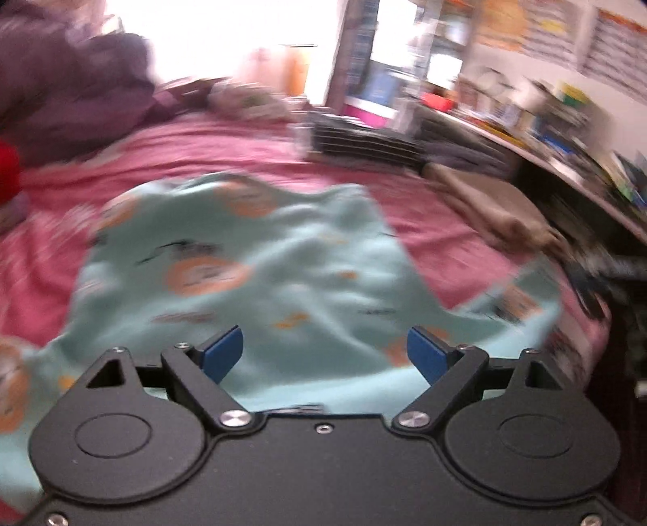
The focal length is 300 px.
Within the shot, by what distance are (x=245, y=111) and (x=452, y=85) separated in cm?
144.8

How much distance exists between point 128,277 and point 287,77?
3646 mm

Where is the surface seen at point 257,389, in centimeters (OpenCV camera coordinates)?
(-4.3, 8.2, 17.6)

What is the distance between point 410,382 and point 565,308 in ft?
1.062

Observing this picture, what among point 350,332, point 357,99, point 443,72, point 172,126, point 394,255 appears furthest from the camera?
point 357,99

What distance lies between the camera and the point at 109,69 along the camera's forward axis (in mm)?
437

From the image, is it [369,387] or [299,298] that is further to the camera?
[299,298]

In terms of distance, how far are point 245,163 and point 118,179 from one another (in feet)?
0.656

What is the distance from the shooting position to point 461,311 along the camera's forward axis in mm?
281

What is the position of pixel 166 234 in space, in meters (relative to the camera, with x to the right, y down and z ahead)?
(-0.145, -0.023, 0.247)

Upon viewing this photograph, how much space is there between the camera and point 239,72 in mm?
2819

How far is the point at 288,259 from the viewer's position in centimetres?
27.7

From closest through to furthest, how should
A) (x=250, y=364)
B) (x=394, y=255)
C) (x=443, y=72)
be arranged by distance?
(x=250, y=364)
(x=394, y=255)
(x=443, y=72)

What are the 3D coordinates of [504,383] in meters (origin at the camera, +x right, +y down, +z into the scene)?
(0.062, 0.043, 0.085)

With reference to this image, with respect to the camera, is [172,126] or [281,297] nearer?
[281,297]

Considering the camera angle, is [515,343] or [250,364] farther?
[515,343]

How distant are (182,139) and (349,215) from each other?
0.414m

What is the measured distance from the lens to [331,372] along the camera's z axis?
0.201 m

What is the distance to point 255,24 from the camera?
2.517 metres

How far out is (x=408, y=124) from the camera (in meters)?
0.627

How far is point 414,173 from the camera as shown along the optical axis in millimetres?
604

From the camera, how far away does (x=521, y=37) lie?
3.667ft

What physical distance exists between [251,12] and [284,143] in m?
3.147
